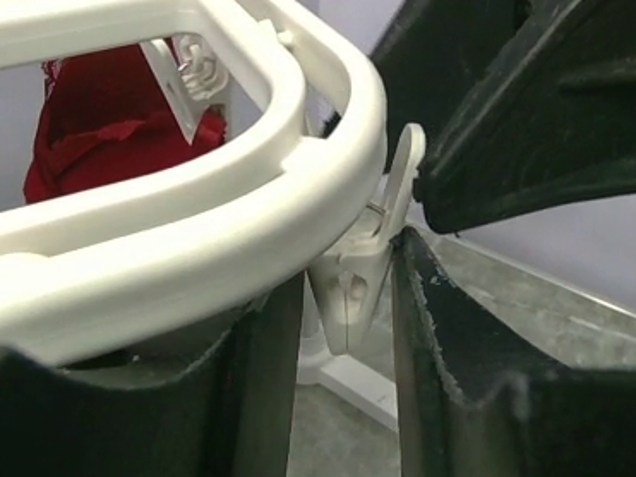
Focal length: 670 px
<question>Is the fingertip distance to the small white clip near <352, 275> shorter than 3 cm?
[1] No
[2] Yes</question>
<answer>2</answer>
